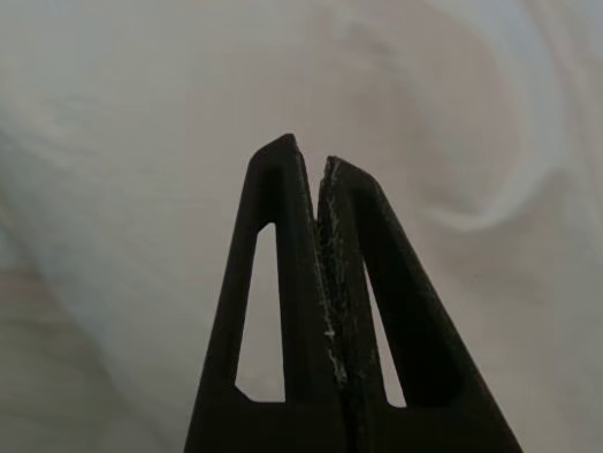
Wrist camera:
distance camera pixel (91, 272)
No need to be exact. 0.30 m from the camera.
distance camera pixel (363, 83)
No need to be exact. 0.33 m from the camera.
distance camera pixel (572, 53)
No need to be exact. 0.37 m from the camera.
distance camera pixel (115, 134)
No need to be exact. 0.30 m from the camera.
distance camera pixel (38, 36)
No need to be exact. 0.31 m from the camera.
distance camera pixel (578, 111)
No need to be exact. 0.35 m from the camera.
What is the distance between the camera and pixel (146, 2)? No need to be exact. 0.32 m from the camera.
